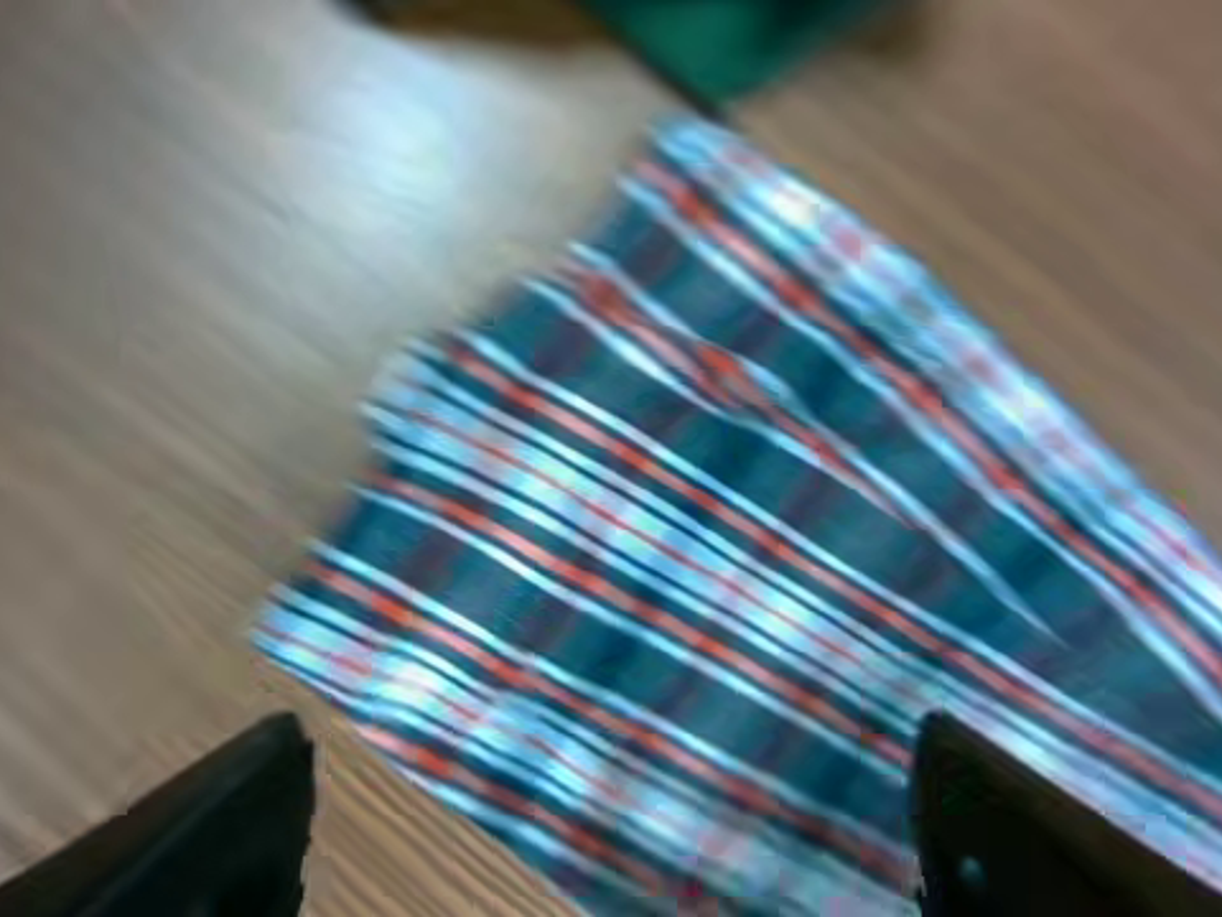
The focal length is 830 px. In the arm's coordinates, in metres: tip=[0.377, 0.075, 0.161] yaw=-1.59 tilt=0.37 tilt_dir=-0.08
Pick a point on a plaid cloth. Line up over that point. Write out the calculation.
Plaid cloth: pixel (744, 526)
Where the gripper would land: (604, 516)
Error right in the picture ≈ 0.046 m
Error up in the picture ≈ -0.002 m
Picture right, in the arm's axes = (cos(yaw), sin(yaw)) = (cos(-1.59), sin(-1.59)) = (-0.019, -1.000)
Picture up, in the arm's axes = (-sin(yaw), cos(yaw)) = (1.000, -0.019)
Move = error right × picture right + error up × picture up = 0.046 × (-0.019, -1.000) + (-0.002) × (1.000, -0.019) = (-0.003, -0.046) m
Goal = tip + move = (0.377, 0.075) + (-0.003, -0.046) = (0.374, 0.029) m
Length of the move = √((-0.003)² + (-0.046)²) = 0.046 m
Lined up before moving (within 0.02 m)? 0.046 ≥ 0.02, so no
